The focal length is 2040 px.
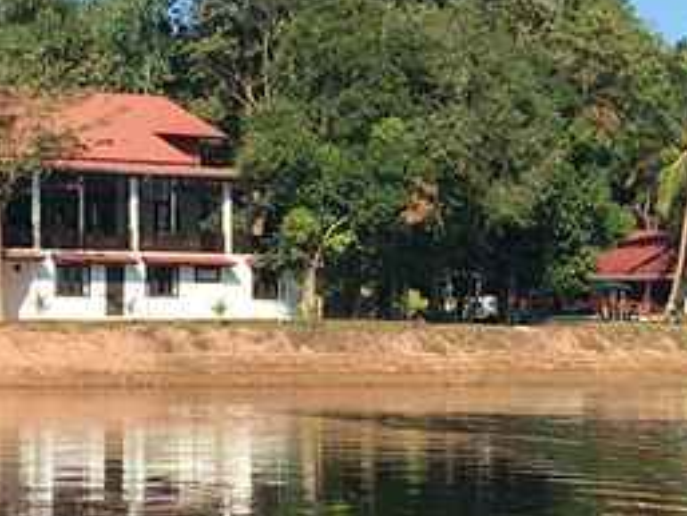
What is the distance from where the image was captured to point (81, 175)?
65.4 meters

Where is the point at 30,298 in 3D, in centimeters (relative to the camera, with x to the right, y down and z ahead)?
(-998, 128, 6468)

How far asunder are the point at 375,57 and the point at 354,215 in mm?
6033

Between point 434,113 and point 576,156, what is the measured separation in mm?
8295

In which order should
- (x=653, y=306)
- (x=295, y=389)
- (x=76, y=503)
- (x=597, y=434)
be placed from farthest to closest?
(x=653, y=306), (x=295, y=389), (x=597, y=434), (x=76, y=503)

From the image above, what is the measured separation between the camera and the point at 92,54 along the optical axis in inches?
2922

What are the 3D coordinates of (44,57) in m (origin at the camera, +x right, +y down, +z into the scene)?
(-10.10, -6.77, 68.46)

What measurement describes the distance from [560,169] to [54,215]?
1680cm

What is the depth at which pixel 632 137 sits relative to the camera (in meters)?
76.0

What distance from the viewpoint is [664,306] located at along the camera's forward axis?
263 ft

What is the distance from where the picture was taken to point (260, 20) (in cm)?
7986

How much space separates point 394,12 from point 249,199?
851cm

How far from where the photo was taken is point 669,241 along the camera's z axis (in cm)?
7984

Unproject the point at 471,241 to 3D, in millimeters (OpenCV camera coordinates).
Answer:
(4296, -537, 68762)

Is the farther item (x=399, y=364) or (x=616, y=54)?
(x=616, y=54)

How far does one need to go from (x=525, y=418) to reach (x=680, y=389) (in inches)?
686

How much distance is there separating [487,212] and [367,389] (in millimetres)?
10648

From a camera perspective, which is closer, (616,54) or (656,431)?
(656,431)

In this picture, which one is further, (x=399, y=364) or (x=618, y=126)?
(x=618, y=126)

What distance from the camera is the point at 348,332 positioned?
2431 inches

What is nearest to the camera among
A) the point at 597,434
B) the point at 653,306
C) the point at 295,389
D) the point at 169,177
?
the point at 597,434

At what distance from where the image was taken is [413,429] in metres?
40.6

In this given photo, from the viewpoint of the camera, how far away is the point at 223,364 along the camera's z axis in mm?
58619
